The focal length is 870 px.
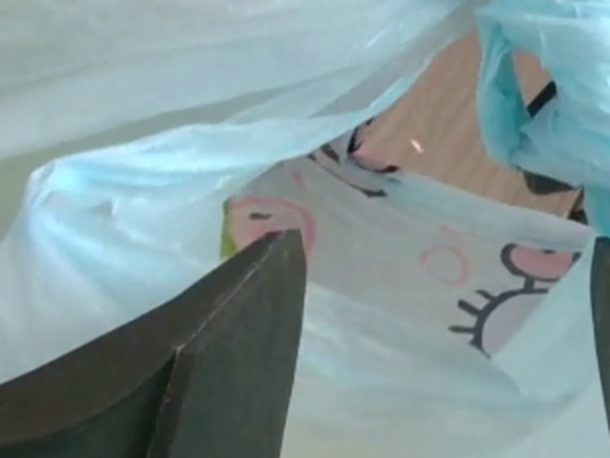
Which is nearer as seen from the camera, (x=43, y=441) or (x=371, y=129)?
(x=43, y=441)

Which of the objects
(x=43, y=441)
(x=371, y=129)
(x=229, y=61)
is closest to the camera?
(x=43, y=441)

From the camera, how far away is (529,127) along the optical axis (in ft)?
0.527

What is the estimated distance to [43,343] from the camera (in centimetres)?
16.5

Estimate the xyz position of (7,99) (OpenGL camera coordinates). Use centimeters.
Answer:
(-5.6, 2.5, -17.6)

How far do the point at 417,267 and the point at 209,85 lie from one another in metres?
0.094

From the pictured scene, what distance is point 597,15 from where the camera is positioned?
0.138 m

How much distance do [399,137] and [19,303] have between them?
30.2 cm

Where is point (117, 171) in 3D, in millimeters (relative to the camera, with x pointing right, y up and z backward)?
(-33, 11, -164)

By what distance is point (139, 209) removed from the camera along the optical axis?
0.548 feet

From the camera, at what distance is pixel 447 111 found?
46.0cm

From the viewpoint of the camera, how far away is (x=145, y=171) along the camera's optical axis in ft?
0.542

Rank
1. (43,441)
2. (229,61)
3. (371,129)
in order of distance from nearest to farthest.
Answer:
(43,441), (229,61), (371,129)

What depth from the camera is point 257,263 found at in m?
0.128

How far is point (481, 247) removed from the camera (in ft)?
0.759

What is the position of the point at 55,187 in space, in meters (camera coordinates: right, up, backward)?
(-0.043, 0.008, -0.162)

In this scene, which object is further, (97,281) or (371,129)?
(371,129)

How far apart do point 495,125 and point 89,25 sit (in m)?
0.077

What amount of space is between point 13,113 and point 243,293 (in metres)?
0.084

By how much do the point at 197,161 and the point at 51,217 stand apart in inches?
1.05

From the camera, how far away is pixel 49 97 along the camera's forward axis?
0.567ft
